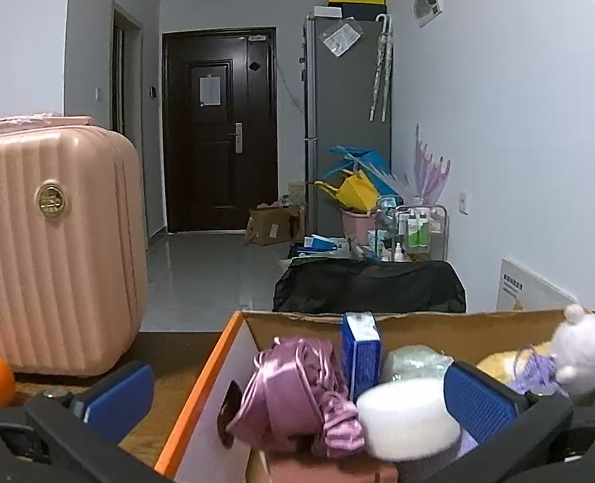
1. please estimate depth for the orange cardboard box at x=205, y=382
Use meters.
0.27 meters
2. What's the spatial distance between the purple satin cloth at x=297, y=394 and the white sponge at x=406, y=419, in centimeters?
6 centimeters
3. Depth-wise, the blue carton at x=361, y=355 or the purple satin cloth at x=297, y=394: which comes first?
The purple satin cloth
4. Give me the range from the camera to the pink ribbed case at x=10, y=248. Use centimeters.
35 centimeters
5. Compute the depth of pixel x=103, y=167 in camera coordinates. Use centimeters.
36 centimeters
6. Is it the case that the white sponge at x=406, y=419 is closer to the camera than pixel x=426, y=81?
Yes
